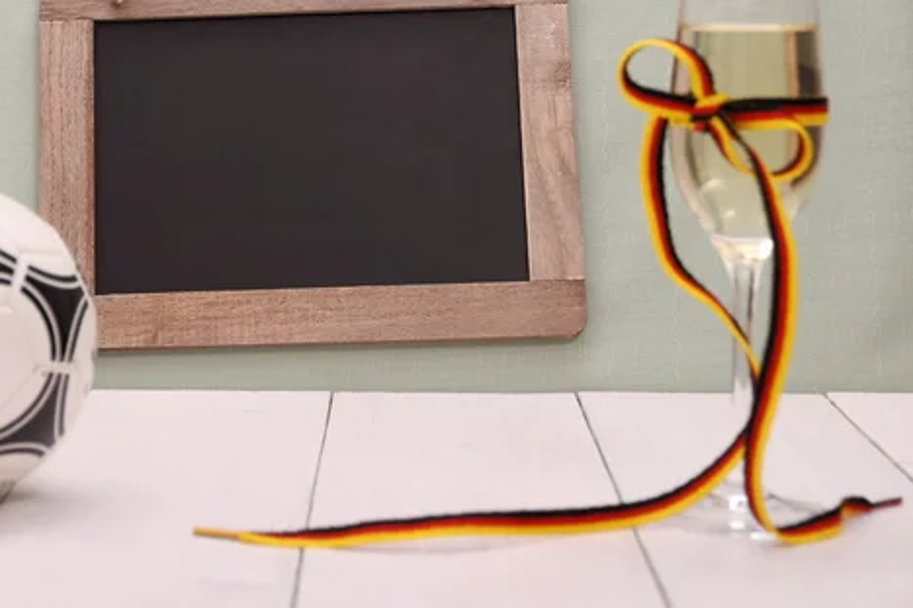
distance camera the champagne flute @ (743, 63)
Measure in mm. The distance from the camera to the champagne flute @ (743, 63) is 689 mm.
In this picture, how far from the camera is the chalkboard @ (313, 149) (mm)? The depth of the chalkboard @ (313, 149) is 996 mm.
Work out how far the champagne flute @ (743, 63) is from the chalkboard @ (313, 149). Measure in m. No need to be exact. The distance from the champagne flute @ (743, 63) to the chalkboard @ (313, 149) is 0.34 m.
